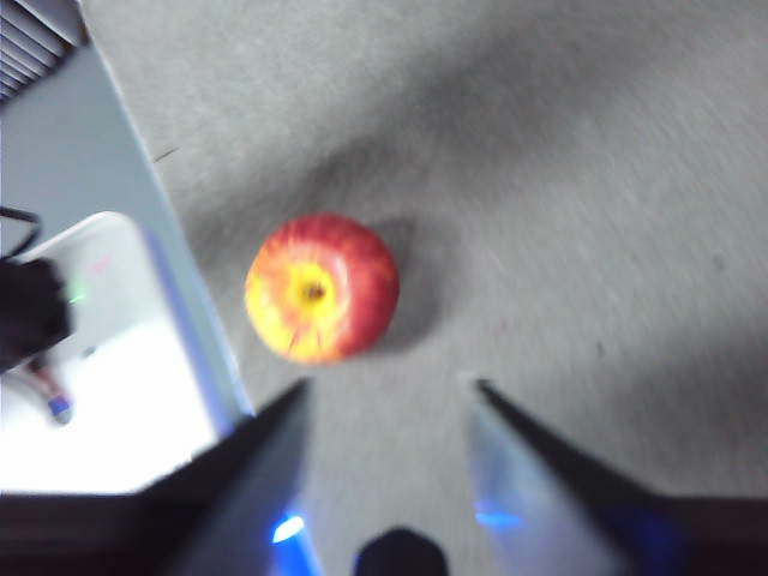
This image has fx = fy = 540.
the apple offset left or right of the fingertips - Left by 34 mm.
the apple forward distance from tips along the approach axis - 123 mm.
